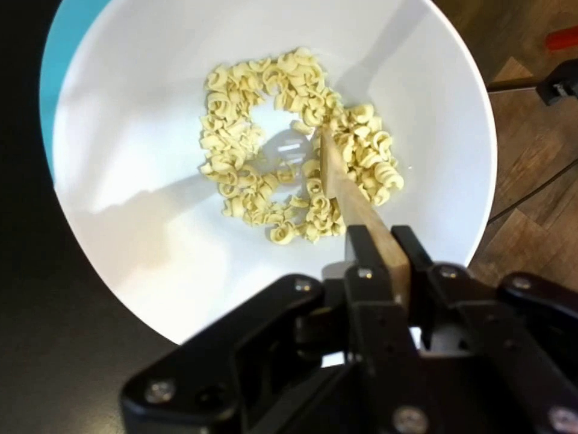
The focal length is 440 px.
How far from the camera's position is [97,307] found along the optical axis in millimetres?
467

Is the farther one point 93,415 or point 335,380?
point 93,415

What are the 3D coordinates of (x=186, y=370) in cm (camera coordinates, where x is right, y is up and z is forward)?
(-2.1, -3.1, 9.0)

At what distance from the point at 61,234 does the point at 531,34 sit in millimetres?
1293

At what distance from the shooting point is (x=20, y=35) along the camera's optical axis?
398 millimetres

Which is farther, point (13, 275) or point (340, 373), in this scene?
point (13, 275)

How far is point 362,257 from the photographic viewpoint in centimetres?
14.0

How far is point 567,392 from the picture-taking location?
0.07 m

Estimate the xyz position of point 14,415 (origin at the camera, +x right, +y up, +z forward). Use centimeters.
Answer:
(-29.7, -21.5, 48.9)

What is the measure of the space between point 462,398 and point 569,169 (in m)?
1.50

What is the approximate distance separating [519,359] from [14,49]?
0.46 m

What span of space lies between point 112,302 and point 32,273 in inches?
3.21

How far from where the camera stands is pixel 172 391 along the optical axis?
8.5cm

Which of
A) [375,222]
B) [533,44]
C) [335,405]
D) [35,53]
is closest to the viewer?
[335,405]

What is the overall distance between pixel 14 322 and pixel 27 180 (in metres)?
0.15

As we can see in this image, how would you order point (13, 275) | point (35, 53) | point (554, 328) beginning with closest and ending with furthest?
point (554, 328)
point (35, 53)
point (13, 275)

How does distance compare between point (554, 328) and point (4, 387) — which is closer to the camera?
point (554, 328)

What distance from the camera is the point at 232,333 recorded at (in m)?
0.10

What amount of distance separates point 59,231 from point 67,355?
13.8 centimetres

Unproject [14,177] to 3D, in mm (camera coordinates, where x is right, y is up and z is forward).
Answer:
(-259, 37, 427)

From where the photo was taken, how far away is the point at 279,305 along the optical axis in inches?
4.39

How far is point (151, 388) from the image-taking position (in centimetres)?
8.6

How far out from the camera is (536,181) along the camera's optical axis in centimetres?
132.0
